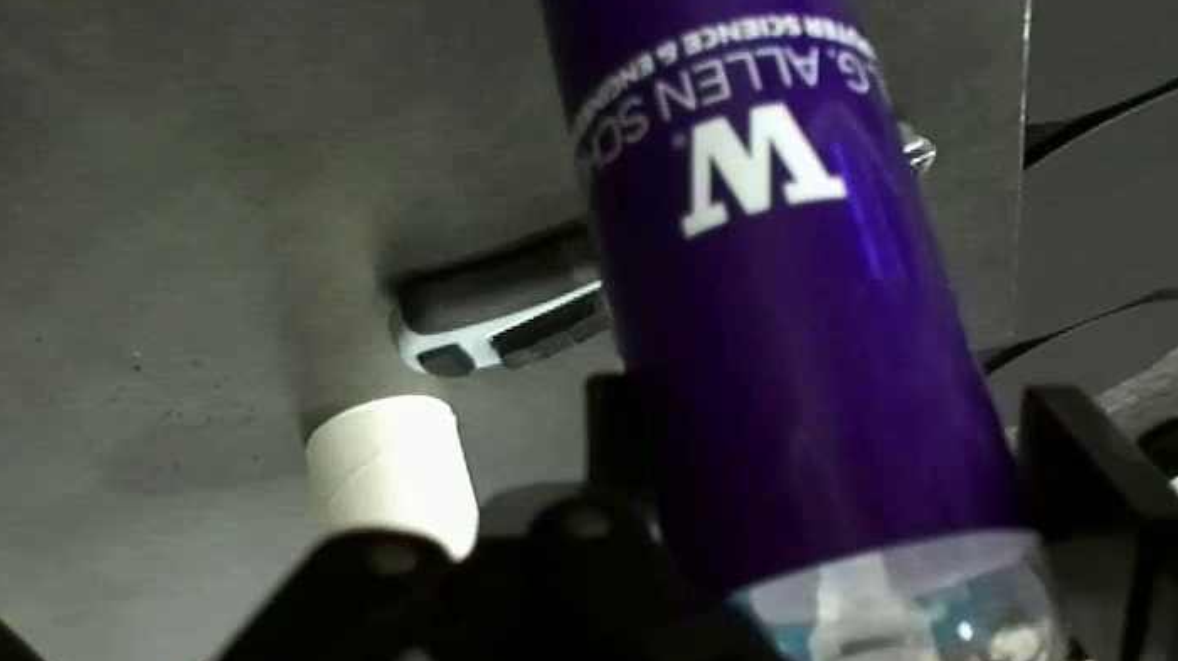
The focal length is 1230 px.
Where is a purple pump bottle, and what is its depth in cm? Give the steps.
Location: (766, 219)
Endpoints: (611, 311), (925, 205)
Apparent size = sqrt((925 - 611)^2 + (311 - 205)^2) = 331 px
True size ≈ 4.4 cm
Depth = focal length * true size / apparent size = 1230 * 4.4 / 331 = 16.4 cm
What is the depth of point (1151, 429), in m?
5.24
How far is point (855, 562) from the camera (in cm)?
13.6
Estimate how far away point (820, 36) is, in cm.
16.5
